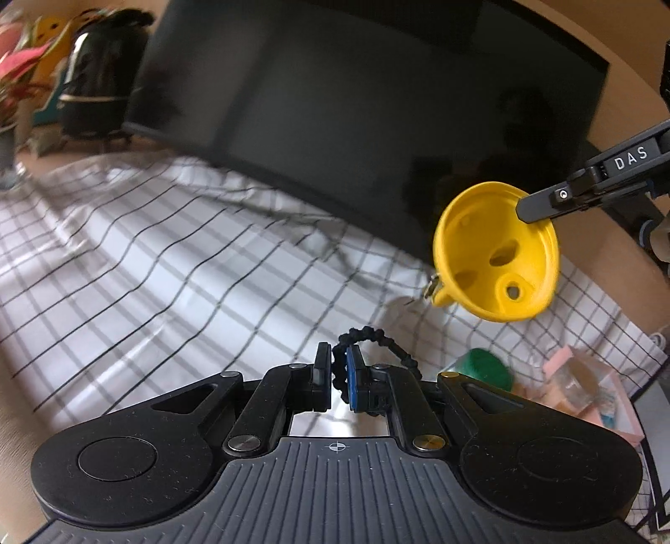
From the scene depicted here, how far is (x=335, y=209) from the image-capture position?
1.409 feet

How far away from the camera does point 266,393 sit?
79mm

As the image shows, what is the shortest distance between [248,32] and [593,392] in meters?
0.697

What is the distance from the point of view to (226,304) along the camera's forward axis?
1.008ft

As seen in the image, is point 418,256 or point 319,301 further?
point 418,256

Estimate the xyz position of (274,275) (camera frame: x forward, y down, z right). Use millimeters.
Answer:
(348, -1, -70)

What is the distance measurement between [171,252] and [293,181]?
198mm

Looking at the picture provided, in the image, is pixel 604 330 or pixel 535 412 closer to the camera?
pixel 535 412

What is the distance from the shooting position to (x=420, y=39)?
1.005ft

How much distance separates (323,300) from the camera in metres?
0.343

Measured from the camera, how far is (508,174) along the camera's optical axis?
0.344 metres

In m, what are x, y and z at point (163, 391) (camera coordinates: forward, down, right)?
(0.226, 0.099, -0.150)

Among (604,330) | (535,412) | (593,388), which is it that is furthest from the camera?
(604,330)

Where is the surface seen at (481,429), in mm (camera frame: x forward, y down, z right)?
(61, 36, 34)

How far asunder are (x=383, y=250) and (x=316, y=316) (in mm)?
212

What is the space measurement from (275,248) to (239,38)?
33.3cm

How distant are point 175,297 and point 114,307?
0.072m

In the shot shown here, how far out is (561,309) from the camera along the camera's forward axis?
0.482 meters

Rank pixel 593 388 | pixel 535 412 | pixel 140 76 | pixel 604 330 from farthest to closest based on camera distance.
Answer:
pixel 604 330 → pixel 140 76 → pixel 593 388 → pixel 535 412

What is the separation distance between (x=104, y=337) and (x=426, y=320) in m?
0.412

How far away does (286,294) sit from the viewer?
333 millimetres

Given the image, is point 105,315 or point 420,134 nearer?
point 105,315

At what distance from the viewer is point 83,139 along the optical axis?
17.00 inches
